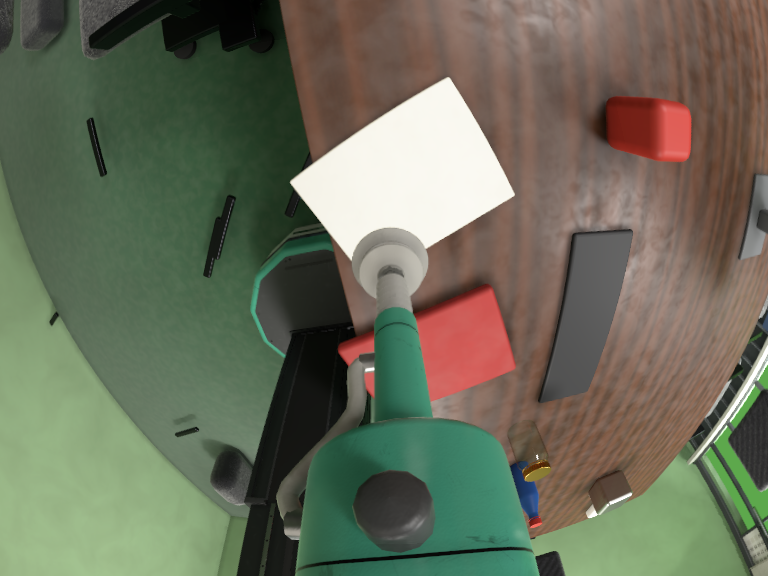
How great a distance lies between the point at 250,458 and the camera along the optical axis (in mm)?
2027

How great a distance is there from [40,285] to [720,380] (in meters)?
3.496

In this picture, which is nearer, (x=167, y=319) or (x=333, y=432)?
(x=333, y=432)

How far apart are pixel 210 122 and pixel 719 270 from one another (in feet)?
5.363

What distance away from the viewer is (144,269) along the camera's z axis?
1274mm

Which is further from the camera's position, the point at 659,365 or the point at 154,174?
the point at 154,174

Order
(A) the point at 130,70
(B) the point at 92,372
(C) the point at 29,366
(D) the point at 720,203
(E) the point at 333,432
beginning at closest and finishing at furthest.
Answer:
(E) the point at 333,432, (D) the point at 720,203, (A) the point at 130,70, (C) the point at 29,366, (B) the point at 92,372

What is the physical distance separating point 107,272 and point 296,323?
1.153m

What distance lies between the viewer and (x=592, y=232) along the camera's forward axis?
42.8 cm

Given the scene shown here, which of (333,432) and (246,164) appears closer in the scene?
(333,432)

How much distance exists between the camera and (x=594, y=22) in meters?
0.278

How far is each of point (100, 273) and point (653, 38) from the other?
218.6 centimetres

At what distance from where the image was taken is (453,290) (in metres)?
0.481

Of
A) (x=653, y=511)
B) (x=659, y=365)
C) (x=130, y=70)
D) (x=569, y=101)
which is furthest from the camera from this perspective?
(x=653, y=511)

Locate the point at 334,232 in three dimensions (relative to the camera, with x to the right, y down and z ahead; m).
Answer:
(-0.066, -0.074, 0.425)

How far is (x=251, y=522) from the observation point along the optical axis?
0.538 m

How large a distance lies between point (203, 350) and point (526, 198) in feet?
5.421

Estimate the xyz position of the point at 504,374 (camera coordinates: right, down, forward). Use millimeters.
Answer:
(228, 163, 574)

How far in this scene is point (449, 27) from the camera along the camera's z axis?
0.301 m

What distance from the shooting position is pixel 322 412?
80.4 cm

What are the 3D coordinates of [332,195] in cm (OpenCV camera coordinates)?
(-6.6, -11.8, 40.1)

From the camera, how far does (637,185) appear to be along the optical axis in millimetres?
395

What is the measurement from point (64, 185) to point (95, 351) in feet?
3.646
